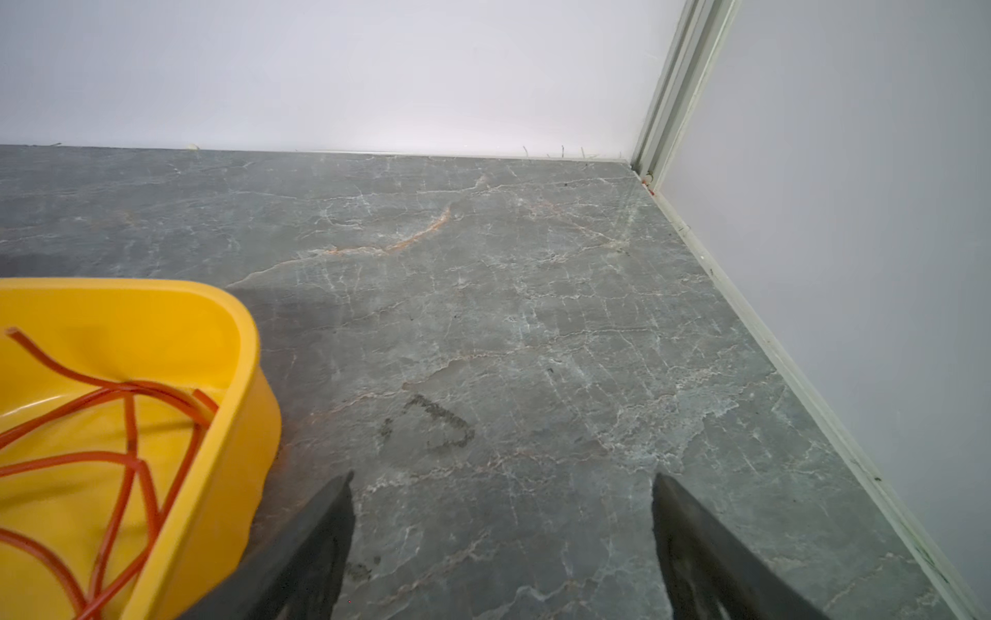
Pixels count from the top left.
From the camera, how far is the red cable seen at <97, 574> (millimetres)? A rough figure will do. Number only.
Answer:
133
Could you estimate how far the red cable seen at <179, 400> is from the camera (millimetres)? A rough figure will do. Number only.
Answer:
176
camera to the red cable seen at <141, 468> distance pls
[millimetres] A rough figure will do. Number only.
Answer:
145
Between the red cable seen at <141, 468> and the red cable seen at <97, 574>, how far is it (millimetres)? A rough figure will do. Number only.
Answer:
35
